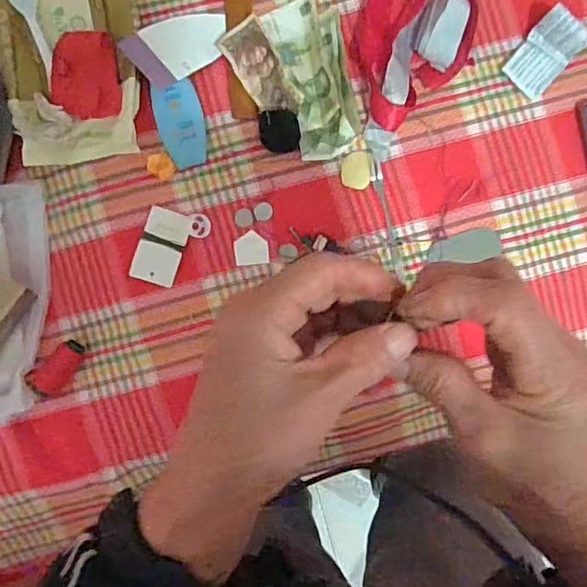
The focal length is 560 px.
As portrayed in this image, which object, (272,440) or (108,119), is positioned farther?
(108,119)

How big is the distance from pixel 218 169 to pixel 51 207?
166 mm

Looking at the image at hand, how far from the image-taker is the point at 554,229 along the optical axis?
1.810ft

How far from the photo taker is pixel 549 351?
227 millimetres

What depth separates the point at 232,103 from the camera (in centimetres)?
54.8

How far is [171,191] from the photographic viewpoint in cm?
54.6

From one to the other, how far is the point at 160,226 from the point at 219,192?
0.066 metres

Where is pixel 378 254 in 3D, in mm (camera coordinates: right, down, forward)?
(83, -38, 548)

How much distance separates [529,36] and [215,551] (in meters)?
0.545

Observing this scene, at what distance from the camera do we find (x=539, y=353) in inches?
8.95

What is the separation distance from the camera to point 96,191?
0.549 m

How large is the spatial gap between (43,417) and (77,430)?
0.111ft

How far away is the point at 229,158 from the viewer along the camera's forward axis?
54.5 cm

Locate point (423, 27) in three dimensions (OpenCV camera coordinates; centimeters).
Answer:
(12.6, -25.9, 53.1)

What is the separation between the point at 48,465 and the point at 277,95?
1.384 feet

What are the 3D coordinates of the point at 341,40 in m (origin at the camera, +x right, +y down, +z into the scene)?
(0.046, -0.244, 0.531)

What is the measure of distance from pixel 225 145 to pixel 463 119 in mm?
239

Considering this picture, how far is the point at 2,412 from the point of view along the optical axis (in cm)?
54.3

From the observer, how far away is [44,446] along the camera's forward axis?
0.548m
